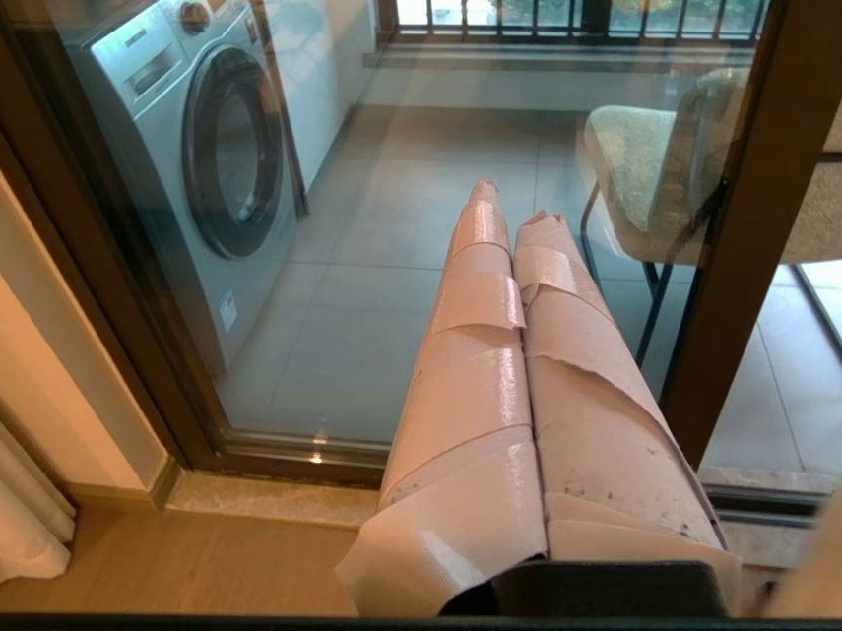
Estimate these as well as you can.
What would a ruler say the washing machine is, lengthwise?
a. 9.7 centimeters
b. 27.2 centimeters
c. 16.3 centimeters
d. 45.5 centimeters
d.
